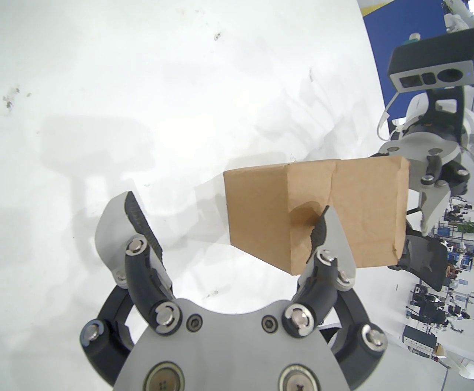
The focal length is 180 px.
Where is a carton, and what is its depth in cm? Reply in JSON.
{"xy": [344, 208], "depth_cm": 11.9}
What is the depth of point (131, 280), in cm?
6.5
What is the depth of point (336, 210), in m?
0.119
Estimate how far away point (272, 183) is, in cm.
12.5
